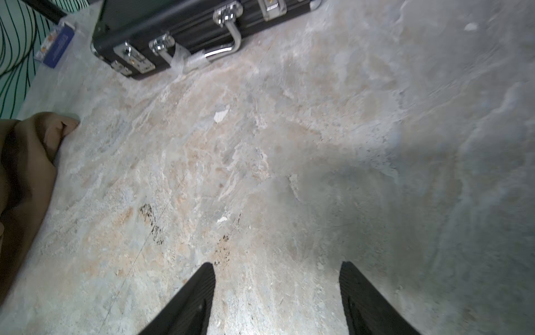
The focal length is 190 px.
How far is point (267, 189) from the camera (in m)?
0.177
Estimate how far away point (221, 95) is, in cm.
22.6
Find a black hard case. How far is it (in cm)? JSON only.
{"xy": [132, 21], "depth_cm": 22.3}
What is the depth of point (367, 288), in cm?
7.5
